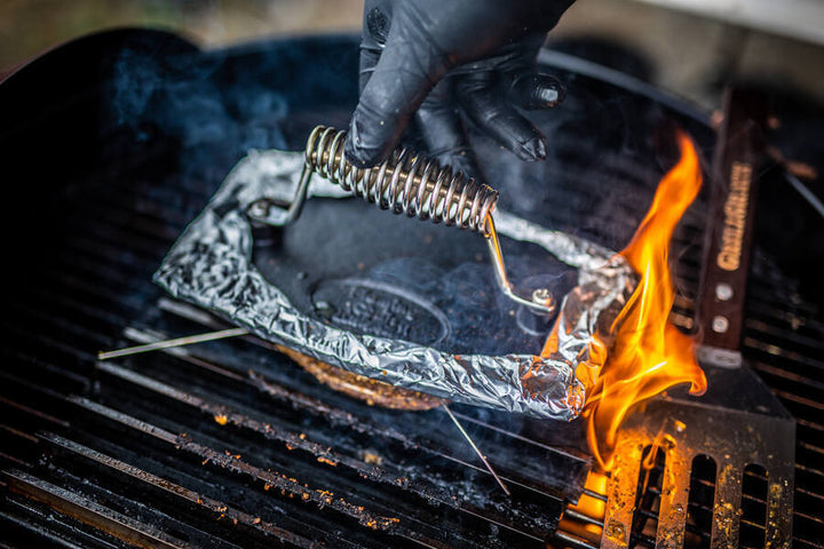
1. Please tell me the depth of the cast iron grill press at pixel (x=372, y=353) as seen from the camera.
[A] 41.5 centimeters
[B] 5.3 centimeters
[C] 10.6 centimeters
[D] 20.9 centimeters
A
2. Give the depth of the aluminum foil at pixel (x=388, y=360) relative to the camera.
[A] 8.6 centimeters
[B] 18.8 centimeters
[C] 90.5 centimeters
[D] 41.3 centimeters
D
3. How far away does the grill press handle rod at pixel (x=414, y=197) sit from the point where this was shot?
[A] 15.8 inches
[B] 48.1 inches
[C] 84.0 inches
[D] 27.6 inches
A
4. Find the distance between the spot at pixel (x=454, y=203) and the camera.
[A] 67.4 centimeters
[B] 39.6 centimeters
B
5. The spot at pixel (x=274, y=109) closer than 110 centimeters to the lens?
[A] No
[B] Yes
B
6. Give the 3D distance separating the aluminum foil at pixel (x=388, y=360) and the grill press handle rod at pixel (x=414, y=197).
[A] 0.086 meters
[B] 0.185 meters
A
